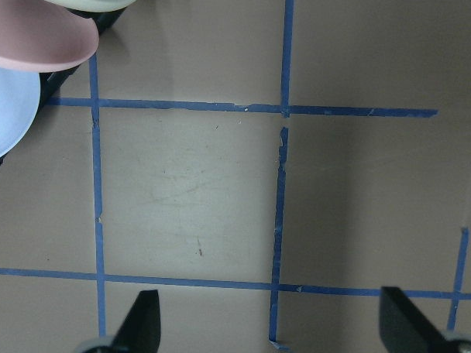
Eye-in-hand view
(1) Does the plate at (13, 89) lie on the left-hand or right-hand side of the gripper? Answer in a sentence.
Solution: To bring the tool in line with the plate at (13, 89), nudge it left.
(2) If we only count the gripper's forward direction, how far is the plate at (13, 89) from the fingertips? No need to be exact. Answer in a sentence.
Solution: In the gripper's forward direction, the gap from the tips to the plate at (13, 89) measures 28 cm.
(3) wrist camera vertical offset from the gripper's centerline to the plate at (13, 89)
No need to be exact. Answer in a sentence.
Solution: The vertical component of the plate at (13, 89)'s offset from the gripper axis, in the wrist image, is 12 cm up.
